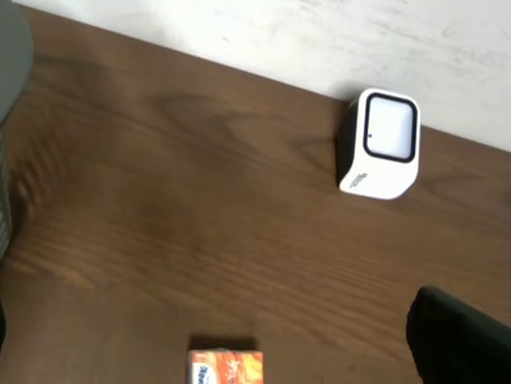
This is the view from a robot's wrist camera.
forward gap from the jaw tips along the tool axis to the orange box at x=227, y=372	20.3 cm
pre-approach TCP alignment for the orange box	right by 2.4 cm and down by 28.9 cm
